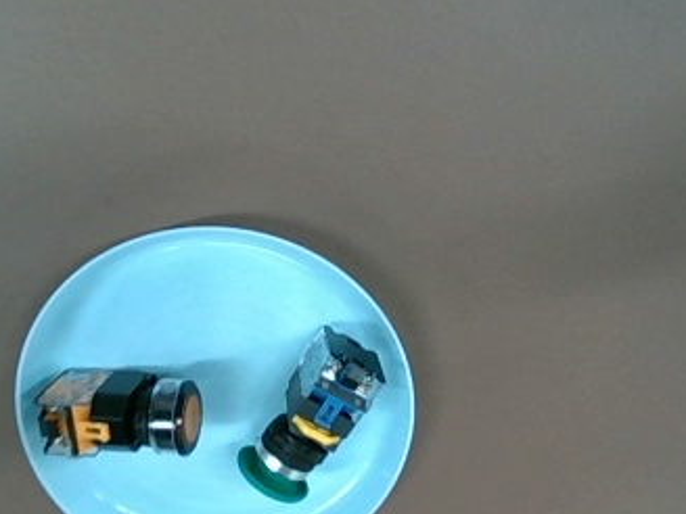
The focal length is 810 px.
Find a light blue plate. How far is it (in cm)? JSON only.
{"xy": [216, 306], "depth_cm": 37.9}
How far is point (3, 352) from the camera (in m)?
0.38
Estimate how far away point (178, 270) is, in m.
0.37
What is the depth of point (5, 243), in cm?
36.2
